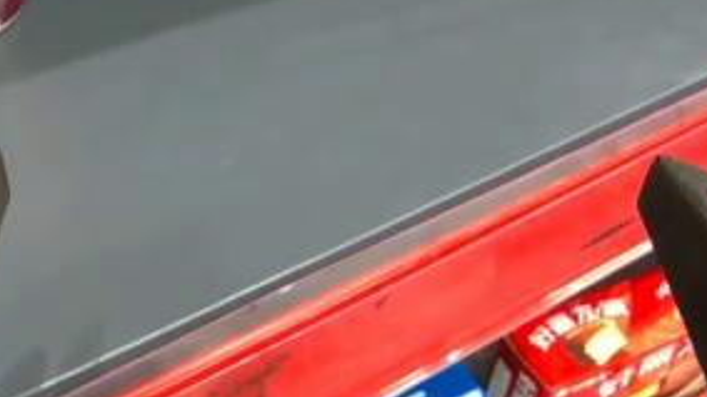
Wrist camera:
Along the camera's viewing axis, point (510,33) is 32.2 cm out.
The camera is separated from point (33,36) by 27.2 cm.
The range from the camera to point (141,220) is 22.8 cm.
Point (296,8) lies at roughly 31.1 cm from the camera.
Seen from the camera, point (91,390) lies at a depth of 18.1 cm.
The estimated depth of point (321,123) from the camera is 26.9 cm.
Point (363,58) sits 29.6 cm from the camera.
